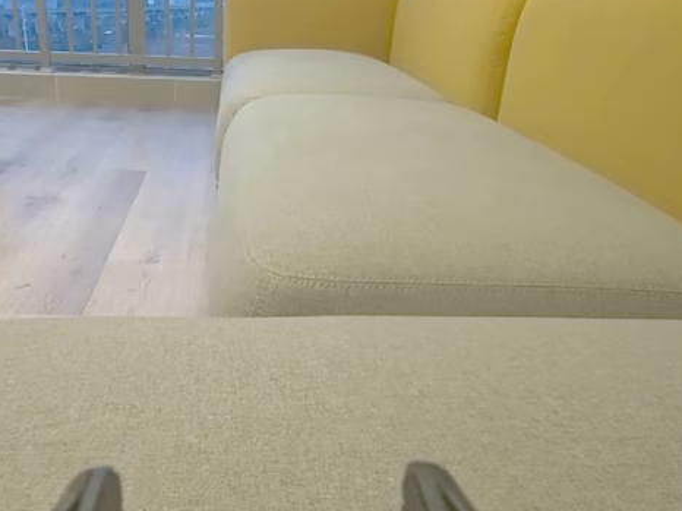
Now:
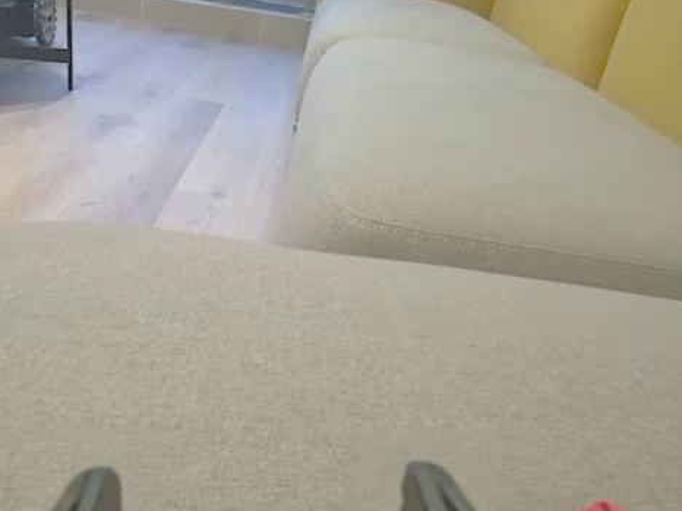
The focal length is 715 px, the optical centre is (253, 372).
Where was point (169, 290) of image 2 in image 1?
[100, 380]
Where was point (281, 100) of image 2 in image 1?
[202, 160]
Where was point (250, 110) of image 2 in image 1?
[173, 174]
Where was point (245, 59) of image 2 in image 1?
[164, 124]
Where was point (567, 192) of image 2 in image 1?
[477, 225]
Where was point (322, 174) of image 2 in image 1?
[245, 237]
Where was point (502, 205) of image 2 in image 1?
[418, 246]
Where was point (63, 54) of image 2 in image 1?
out of view
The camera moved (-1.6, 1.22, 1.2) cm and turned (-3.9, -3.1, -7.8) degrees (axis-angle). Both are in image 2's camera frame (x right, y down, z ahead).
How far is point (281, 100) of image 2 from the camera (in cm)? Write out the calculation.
Same point in image 1: (202, 160)
Lens distortion: small
Without the rotation = (202, 160) rotated by (3.9, 3.1, 7.8) degrees = (273, 104)
Shift in x = 273 - 281 = -8 px, too small to triangulate
Depth ~ 234.6 cm
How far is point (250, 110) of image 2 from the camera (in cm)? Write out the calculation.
Same point in image 1: (173, 174)
Lens distortion: small
Without the rotation = (173, 174) rotated by (3.9, 3.1, 7.8) degrees = (242, 115)
Shift in x = 242 - 250 = -8 px, too small to triangulate
Depth ~ 221.3 cm
